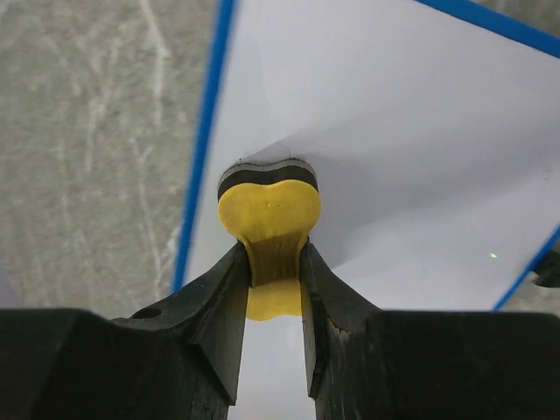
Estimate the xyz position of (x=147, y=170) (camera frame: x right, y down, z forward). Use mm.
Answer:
(-142, -39, 348)

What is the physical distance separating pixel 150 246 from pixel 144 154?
0.107 m

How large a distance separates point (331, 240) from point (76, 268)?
43.5 centimetres

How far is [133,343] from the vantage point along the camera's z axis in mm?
44

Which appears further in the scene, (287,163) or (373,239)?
(373,239)

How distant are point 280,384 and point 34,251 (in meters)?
0.462

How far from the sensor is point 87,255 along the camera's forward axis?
0.444 metres

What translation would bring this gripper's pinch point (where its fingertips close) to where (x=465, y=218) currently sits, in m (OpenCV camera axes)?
(0.096, -0.013, 0.025)

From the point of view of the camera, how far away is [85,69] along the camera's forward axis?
1.102ft

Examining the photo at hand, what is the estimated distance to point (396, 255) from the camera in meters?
0.182

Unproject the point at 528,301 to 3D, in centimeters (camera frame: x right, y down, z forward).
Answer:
(17.1, 6.6, 24.1)

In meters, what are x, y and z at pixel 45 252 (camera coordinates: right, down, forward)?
(-0.344, 0.063, 0.485)

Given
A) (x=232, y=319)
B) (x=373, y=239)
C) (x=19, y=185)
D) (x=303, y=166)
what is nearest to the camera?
(x=232, y=319)

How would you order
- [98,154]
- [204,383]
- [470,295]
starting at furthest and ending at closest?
[98,154] → [470,295] → [204,383]

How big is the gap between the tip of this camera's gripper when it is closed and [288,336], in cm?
7.0

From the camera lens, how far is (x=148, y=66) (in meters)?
0.305

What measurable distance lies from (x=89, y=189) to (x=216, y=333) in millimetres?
385

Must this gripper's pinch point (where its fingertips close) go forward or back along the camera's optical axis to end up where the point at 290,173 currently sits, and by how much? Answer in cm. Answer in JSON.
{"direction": "back", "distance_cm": 2.7}

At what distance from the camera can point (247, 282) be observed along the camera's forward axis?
134 millimetres

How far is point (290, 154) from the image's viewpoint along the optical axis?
14.0 centimetres

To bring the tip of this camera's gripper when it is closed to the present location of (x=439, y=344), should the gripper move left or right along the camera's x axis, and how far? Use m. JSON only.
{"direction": "right", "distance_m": 0.020}

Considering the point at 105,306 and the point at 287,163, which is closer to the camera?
the point at 287,163

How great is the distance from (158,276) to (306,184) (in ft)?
1.089

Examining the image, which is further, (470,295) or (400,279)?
(470,295)

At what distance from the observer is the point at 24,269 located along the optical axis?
52.9cm

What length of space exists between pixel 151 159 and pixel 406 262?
0.866 feet

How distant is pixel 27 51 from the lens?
0.360 m
